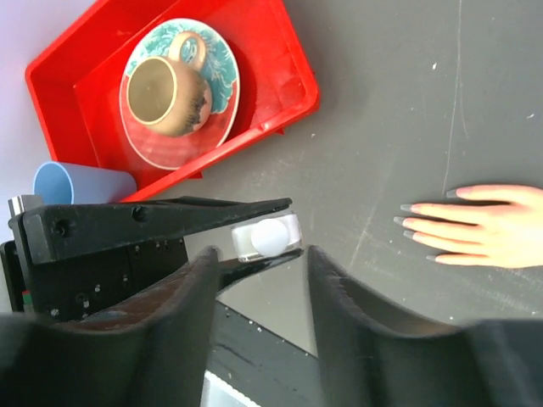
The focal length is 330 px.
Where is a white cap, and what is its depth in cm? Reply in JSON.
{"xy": [270, 235], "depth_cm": 16.8}
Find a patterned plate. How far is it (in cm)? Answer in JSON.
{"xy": [216, 69], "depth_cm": 47.0}
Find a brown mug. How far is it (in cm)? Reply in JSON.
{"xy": [165, 94], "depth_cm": 45.0}
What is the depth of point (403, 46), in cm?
39.2
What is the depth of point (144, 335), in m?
0.061
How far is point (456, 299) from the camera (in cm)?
38.7
